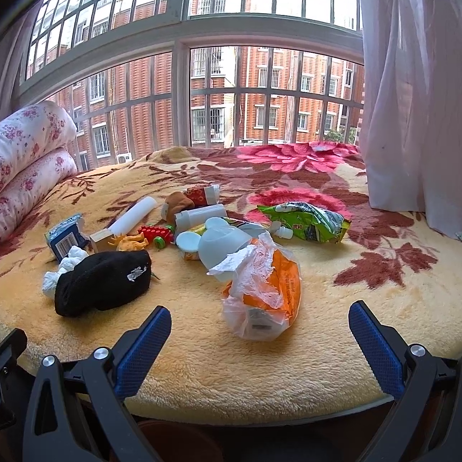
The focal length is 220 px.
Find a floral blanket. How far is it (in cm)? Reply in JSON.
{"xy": [443, 293], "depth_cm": 21.7}
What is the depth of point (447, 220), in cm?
38.6
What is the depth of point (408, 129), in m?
0.402
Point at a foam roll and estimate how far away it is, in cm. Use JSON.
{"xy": [132, 217], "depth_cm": 33.9}
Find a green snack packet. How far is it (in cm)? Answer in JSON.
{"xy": [330, 230], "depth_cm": 29.0}
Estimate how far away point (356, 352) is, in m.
0.166
